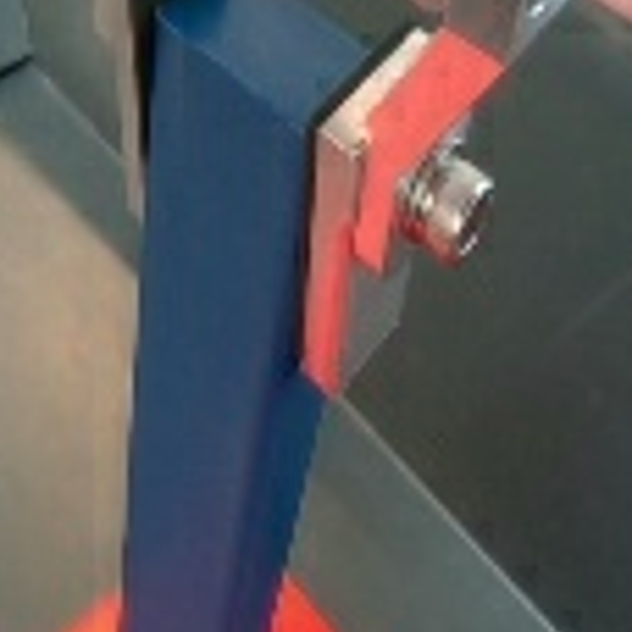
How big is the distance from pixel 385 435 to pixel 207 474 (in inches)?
8.39

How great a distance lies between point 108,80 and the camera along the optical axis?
42.9 centimetres

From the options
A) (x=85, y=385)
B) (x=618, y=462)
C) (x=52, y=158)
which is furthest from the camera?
(x=52, y=158)

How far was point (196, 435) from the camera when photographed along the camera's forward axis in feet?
0.517

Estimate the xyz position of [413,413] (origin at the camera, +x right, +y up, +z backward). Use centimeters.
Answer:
(3.9, -3.0, -35.7)

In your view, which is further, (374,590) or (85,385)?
(85,385)

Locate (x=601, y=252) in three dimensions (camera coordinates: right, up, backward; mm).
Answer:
(94, 15, -304)

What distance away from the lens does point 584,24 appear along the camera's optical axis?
29.7 centimetres

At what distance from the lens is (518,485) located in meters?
0.335

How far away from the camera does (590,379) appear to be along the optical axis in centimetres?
31.3

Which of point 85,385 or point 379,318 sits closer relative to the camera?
point 379,318

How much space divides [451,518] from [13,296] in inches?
7.91

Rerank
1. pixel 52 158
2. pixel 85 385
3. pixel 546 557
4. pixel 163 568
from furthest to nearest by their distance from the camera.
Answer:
pixel 52 158 → pixel 85 385 → pixel 546 557 → pixel 163 568

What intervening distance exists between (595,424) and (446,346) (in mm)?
59

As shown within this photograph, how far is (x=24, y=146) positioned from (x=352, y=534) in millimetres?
223

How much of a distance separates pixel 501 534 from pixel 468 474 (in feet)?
0.071

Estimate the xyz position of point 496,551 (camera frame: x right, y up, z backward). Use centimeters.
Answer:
(7.0, -7.0, -34.4)

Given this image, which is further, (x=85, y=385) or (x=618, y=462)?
(x=85, y=385)

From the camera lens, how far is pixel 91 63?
17.12 inches

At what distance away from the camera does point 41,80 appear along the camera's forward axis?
45.7 centimetres

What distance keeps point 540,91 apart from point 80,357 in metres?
0.196

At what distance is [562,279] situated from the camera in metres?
0.313

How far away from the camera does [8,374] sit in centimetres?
35.0
